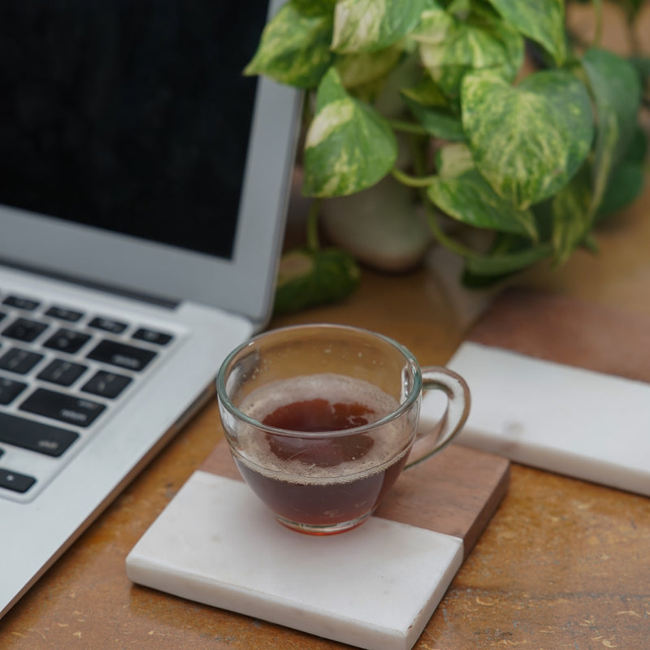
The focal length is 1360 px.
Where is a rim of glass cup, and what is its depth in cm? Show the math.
Location: (331, 432)
Edge pixels: (218, 385), (421, 380)
Apparent size = √((421 - 218)² + (385 - 380)²) = 203 px
Real size ≈ 7.9 cm
Distance from the camera = focal length · real size / apparent size = 1360 · 7.9 / 203 = 52.9 cm
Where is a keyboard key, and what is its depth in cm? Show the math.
Location: (62, 407)
Edge pixels: (24, 400), (99, 413)
Apparent size = √((99 - 24)² + (413 - 400)²) = 76 px
Real size ≈ 3.4 cm
Distance from the camera = focal length · real size / apparent size = 1360 · 3.4 / 76 = 60.8 cm
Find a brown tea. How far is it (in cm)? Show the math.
Location: (317, 457)
Edge pixels: (240, 446), (406, 452)
Apparent size = √((406 - 240)² + (452 - 446)²) = 166 px
Real size ≈ 6.5 cm
Distance from the camera = focal length · real size / apparent size = 1360 · 6.5 / 166 = 53.3 cm
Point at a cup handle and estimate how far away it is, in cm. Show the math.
Location: (448, 417)
Edge pixels: (425, 460), (454, 372)
Apparent size = √((454 - 425)² + (460 - 372)²) = 93 px
Real size ≈ 3.8 cm
Distance from the camera = focal length · real size / apparent size = 1360 · 3.8 / 93 = 55.6 cm
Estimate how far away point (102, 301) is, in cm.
69.9
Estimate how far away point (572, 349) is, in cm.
69.0
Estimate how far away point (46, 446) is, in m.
0.583
